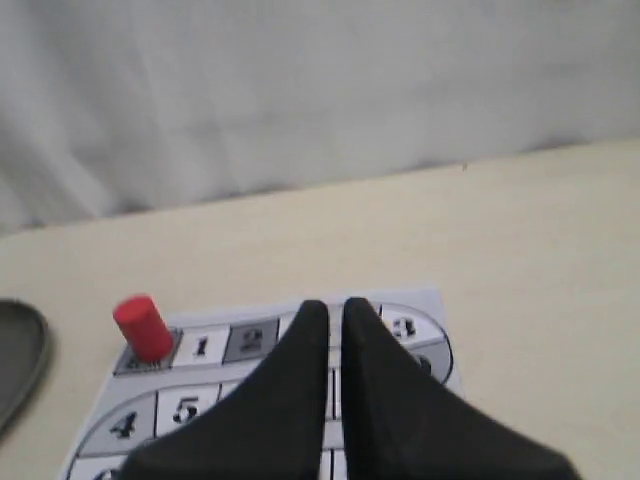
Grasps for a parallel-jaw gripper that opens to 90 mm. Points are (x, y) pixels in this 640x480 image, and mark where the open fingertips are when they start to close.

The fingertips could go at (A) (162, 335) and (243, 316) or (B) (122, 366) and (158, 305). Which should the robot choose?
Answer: B

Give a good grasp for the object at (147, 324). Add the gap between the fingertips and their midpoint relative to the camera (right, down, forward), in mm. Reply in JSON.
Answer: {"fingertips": [[114, 349], [174, 317]], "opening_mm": 55, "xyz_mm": [-154, 100, 440]}

